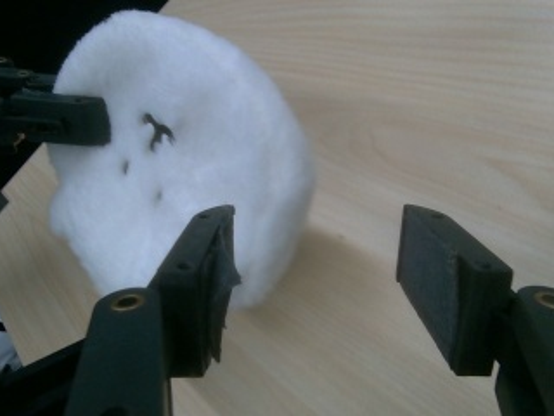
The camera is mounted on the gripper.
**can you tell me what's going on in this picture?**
a fluffy white plush with small dark marks is being held by a black gripper at the left over a light wooden surface, with another pair of black gripper fingers open in the foreground.

**depth from camera for the spot at pixel (492, 170)
Report lengths in millimeters.**
187 mm

**What's the camera's distance to the spot at pixel (148, 139)? Report lengths in millimeters.**
188 mm

**Which of the two, the spot at pixel (333, 113) or the spot at pixel (264, 312), is further from the camera?**
the spot at pixel (333, 113)

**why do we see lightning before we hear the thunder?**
light travels much faster than sound, so the flash reaches us first.

**Give me the depth of the plush @ (203, 130). Report lengths in millimeters.**
172 mm

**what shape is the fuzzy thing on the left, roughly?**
it's roughly round, like a slightly squashed oval.

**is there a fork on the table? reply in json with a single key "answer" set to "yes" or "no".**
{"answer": "no"}

